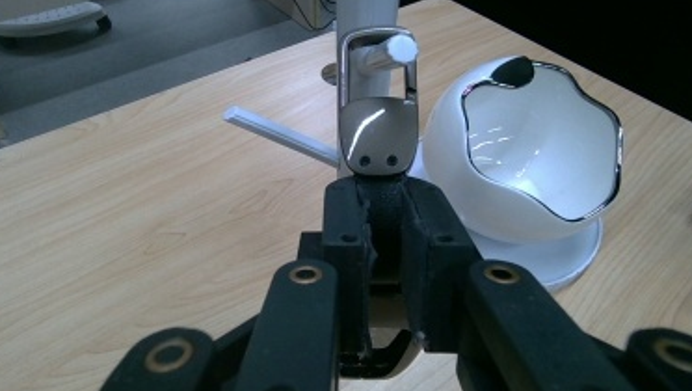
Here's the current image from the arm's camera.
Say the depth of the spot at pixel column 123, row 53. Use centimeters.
The camera is 151.2 cm from the spot at pixel column 123, row 53.
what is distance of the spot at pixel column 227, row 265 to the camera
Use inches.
11.6 in from the camera.
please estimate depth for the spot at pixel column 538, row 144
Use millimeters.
328 mm, roughly.
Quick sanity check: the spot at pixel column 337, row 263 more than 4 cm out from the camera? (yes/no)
Yes.
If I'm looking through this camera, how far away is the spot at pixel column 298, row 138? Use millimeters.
Its depth is about 163 mm.
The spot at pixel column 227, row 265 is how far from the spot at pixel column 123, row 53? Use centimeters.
roughly 156.0 cm
